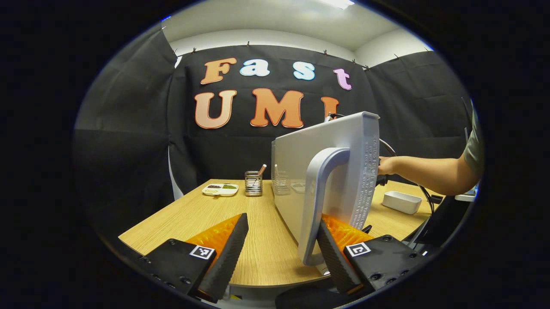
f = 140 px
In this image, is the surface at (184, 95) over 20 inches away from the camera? Yes.
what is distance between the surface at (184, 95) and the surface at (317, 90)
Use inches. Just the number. 42.3
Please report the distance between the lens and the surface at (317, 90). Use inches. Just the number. 38.2
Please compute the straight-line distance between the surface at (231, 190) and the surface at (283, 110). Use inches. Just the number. 27.6
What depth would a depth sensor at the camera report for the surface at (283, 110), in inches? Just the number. 36.8
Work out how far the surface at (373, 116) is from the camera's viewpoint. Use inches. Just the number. 3.9
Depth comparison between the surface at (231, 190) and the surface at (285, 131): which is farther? surface at (285, 131)
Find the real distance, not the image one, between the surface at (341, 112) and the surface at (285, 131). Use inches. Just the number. 21.6
